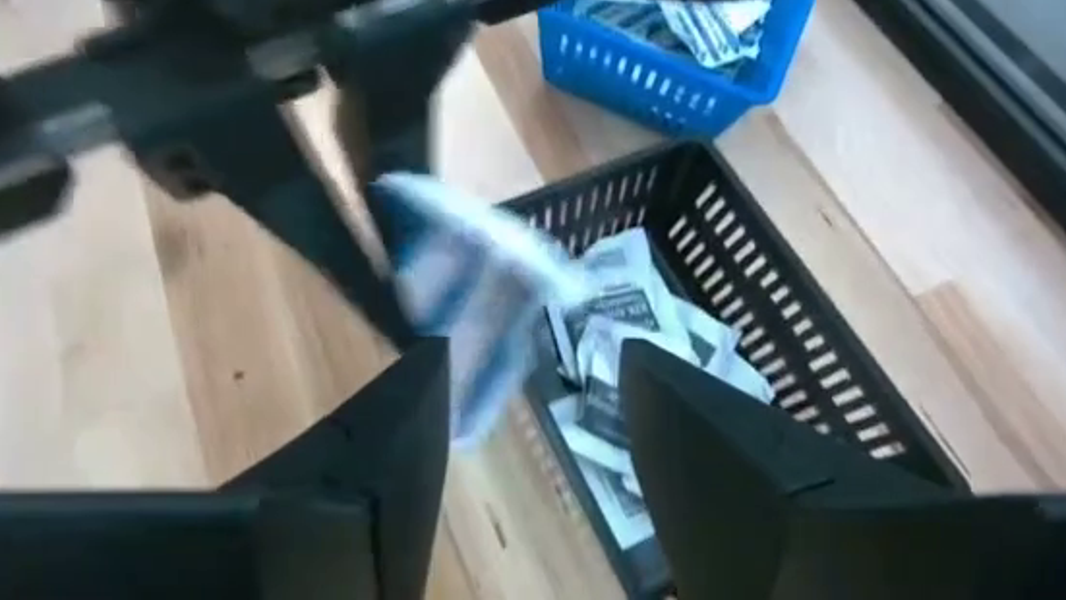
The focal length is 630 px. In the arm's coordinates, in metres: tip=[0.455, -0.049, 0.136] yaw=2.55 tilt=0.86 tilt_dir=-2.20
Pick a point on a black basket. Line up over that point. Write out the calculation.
Black basket: at (672, 192)
Where the gripper would land: (486, 484)
Gap right in the image ~ 0.077 m
Gap up in the image ~ 0.112 m
Image right, in the arm's axes = (cos(yaw), sin(yaw)) = (cos(2.55), sin(2.55)) = (-0.830, 0.558)
Image up, in the arm's axes = (-sin(yaw), cos(yaw)) = (-0.558, -0.830)
Move = gap right * image right + gap up * image up = 0.077 * (-0.830, 0.558) + 0.112 * (-0.558, -0.830) = (-0.126, -0.050) m
New position = tip + move = (0.455, -0.049) + (-0.126, -0.050) = (0.329, -0.099) m
Distance to move = sqrt((-0.126)**2 + (-0.050)**2) = 0.136 m
Lined up before the move (within 0.02 m)? 0.136 >= 0.02, so no
